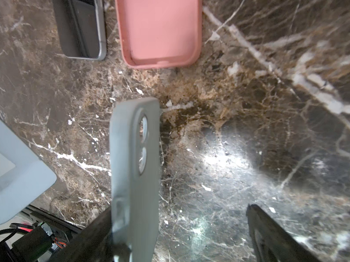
<question>Which is farther away in this picture, point (280, 144) or point (174, 196)? Reply in plain English.</question>
<answer>That's point (174, 196).</answer>
<question>Give me the depth of point (255, 195). Reply in plain English.</question>
<answer>That's 123mm.</answer>
<question>Give me the range from the camera to point (166, 34). Reply in plain English.</question>
<answer>Depth: 119mm.</answer>
<question>Which of point (17, 90) and point (326, 122) is at the front, depth-wise? Reply in plain English.</question>
<answer>Point (326, 122) is in front.</answer>
<question>Let me know the depth of point (261, 40). Reply in plain English.</question>
<answer>Somewhere near 92mm.</answer>
<question>I need the actual distance from point (166, 34) to point (17, 90), not the on-screen one. Reply in plain English.</question>
<answer>321mm</answer>
<question>Could you work out the distance between point (261, 40) and point (326, 122)? Reply in plain English.</question>
<answer>~64mm</answer>
